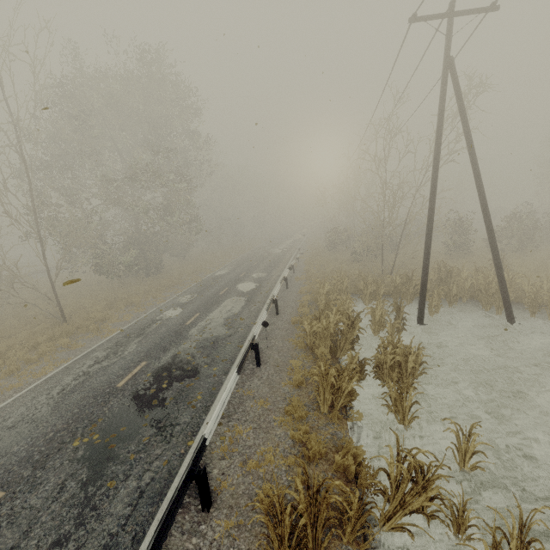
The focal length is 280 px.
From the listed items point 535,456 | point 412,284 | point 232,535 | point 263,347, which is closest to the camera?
point 232,535

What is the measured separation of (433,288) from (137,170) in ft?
71.3

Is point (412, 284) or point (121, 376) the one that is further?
point (412, 284)

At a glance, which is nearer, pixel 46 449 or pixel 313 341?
pixel 46 449

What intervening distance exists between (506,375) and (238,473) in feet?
29.7

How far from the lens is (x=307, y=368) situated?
9.80 meters

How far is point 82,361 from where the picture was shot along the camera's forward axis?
1140 cm

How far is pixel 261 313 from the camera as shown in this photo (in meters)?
15.1

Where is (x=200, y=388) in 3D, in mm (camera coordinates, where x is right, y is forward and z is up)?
(-2386, 8828, -3655)

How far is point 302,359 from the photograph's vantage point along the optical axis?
10.4 metres

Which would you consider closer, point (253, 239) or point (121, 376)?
point (121, 376)

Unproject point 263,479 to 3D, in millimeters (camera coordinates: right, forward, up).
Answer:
(-247, 5863, -4370)

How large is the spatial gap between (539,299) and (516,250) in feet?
44.4

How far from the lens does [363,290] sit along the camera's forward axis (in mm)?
15656

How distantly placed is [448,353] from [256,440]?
817cm

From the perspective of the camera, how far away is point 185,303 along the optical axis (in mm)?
17594

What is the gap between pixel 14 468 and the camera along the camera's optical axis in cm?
636

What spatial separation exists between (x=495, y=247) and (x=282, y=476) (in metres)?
12.0

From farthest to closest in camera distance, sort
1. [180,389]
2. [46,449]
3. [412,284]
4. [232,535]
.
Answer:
[412,284], [180,389], [46,449], [232,535]

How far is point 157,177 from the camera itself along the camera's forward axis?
728 inches

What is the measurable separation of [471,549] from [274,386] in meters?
5.51

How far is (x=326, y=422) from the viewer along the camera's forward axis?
730cm
